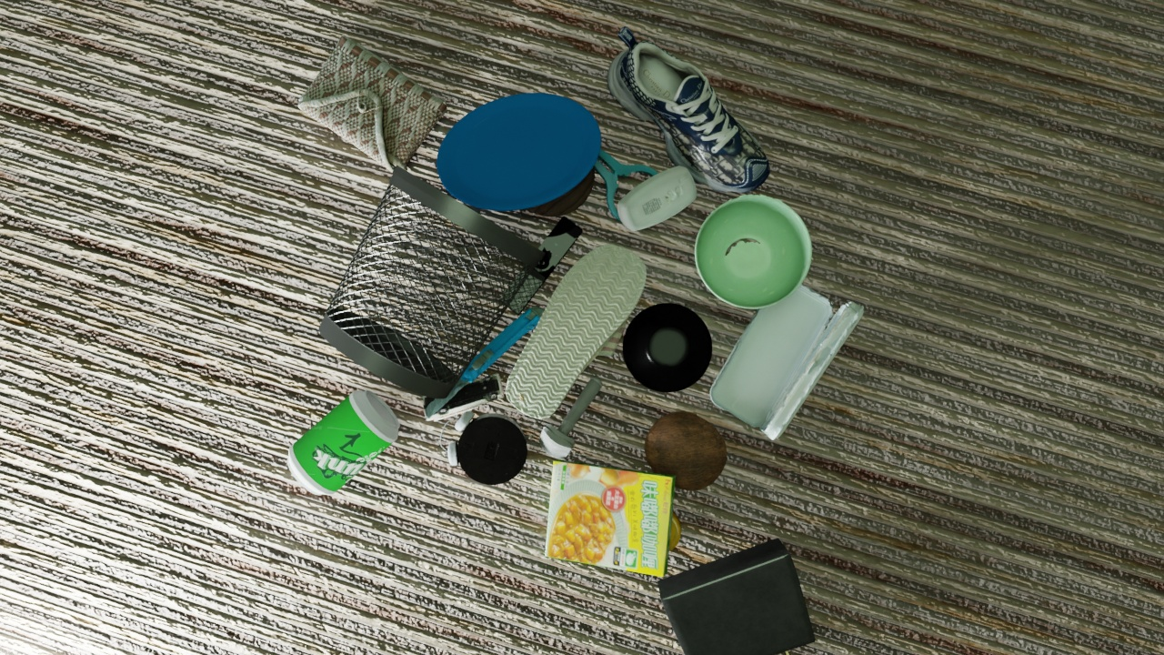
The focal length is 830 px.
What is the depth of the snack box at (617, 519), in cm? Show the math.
Edge pixels: (548, 511), (670, 527)
Real size parallel to the image plane: about 16.5 cm
Size in the image = sqrt((670 - 548)^2 + (527 - 511)^2) = 123 px
Distance = focal length * real size / size in the image = 830 * 16.5 / 123 = 111.3 cm
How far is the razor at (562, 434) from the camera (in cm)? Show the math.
Edge pixels: (593, 377), (555, 458)
Real size parallel to the image plane: about 12.2 cm
Size in the image = sqrt((593 - 555)^2 + (458 - 377)^2) = 89 px
Distance = focal length * real size / size in the image = 830 * 12.2 / 89 = 113.8 cm
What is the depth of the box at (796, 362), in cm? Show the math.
Edge pixels: (821, 295), (737, 418)
Real size parallel to the image plane: about 19.6 cm
Size in the image = sqrt((821 - 737)^2 + (418 - 295)^2) = 149 px
Distance = focal length * real size / size in the image = 830 * 19.6 / 149 = 109.2 cm
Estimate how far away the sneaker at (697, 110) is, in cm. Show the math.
Edge pixels: (619, 31), (758, 187)
Real size parallel to the image plane: about 27.7 cm
Size in the image = sqrt((758 - 619)^2 + (187 - 31)^2) = 209 px
Distance = focal length * real size / size in the image = 830 * 27.7 / 209 = 110.0 cm
